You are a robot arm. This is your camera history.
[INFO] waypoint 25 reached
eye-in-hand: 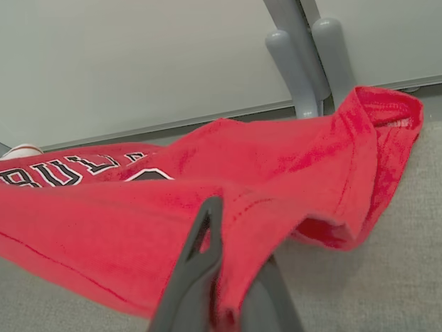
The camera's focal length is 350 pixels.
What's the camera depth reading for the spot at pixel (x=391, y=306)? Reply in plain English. I'd estimate 0.178 meters.
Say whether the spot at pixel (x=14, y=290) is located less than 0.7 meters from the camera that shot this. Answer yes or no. Yes
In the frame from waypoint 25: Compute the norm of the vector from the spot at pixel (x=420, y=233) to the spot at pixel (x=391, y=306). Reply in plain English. Approximately 0.045 meters.
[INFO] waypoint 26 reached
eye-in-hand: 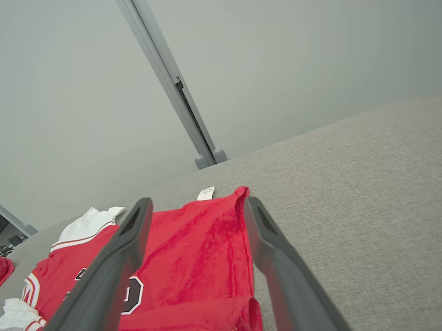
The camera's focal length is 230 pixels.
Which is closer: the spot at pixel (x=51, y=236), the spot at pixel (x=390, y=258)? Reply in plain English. Pretty sure it's the spot at pixel (x=390, y=258).
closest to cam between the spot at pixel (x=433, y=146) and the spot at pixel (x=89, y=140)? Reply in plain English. The spot at pixel (x=433, y=146), it seems.
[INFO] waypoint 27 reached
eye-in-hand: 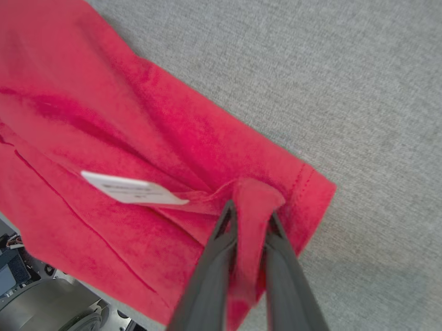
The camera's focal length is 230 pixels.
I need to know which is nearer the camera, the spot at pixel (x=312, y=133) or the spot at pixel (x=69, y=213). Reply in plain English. The spot at pixel (x=312, y=133), by the look of it.
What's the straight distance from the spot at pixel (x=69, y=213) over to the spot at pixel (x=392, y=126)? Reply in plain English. Approximately 0.176 meters.
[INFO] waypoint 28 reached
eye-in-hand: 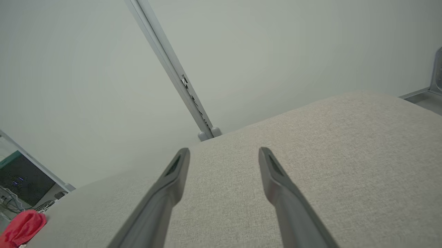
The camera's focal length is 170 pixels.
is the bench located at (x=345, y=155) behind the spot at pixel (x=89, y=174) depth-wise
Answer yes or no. No
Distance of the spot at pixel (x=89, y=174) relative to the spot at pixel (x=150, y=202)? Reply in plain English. Best guess: 1.197 meters.
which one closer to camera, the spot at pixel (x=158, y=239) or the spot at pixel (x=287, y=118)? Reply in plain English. It looks like the spot at pixel (x=158, y=239) is nearer.
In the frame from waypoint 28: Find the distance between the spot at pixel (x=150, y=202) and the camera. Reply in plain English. 0.068 meters, roughly.
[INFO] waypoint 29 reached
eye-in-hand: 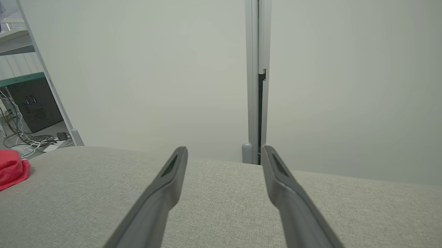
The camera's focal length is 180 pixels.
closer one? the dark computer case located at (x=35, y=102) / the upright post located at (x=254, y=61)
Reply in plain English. The upright post is nearer.
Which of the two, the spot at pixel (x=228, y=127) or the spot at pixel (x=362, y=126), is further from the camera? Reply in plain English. That's the spot at pixel (x=228, y=127).
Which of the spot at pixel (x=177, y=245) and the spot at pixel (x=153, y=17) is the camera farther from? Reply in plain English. Looks like the spot at pixel (x=153, y=17).
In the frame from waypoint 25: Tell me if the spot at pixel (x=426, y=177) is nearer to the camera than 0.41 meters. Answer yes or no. Yes
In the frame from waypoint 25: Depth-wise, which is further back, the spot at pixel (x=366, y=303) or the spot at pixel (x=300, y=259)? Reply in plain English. The spot at pixel (x=300, y=259) is farther.
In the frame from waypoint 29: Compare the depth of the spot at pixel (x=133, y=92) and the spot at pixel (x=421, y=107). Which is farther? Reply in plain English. That would be the spot at pixel (x=133, y=92).
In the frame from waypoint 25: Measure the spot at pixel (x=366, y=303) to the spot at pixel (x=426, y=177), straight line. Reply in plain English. roughly 0.085 meters
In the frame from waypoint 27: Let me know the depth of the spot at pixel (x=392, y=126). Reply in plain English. I'd estimate 0.096 meters.
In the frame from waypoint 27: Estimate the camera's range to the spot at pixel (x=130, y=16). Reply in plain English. Close to 0.132 meters.
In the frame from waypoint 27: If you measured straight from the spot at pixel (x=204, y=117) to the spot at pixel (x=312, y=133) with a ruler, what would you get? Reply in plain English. Straight line: 0.054 meters.
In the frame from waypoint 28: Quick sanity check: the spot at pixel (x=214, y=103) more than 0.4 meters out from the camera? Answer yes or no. Yes
